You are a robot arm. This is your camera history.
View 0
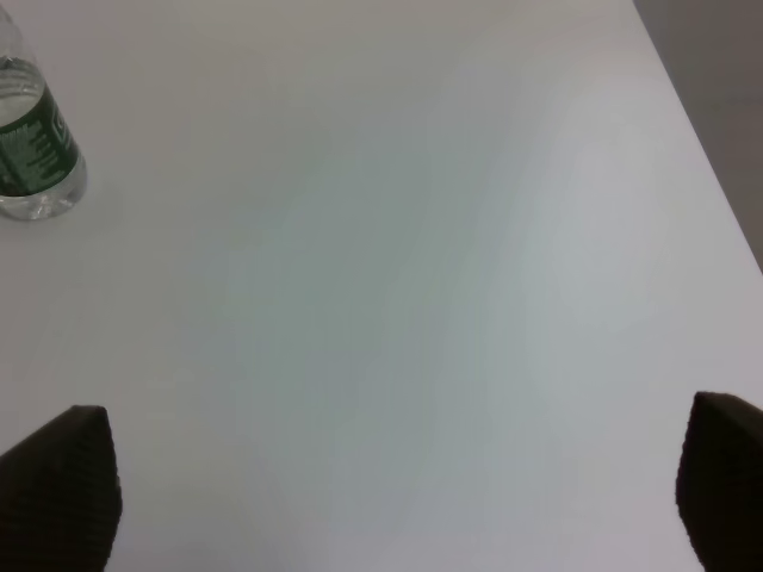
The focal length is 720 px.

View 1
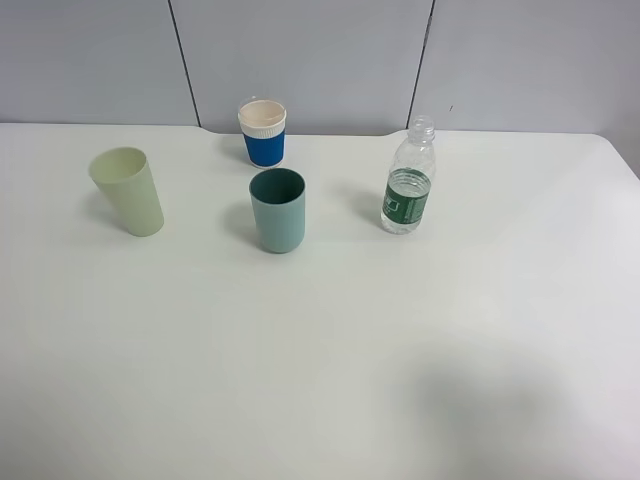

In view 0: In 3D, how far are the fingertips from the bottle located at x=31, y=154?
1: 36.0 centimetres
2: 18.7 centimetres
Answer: 1
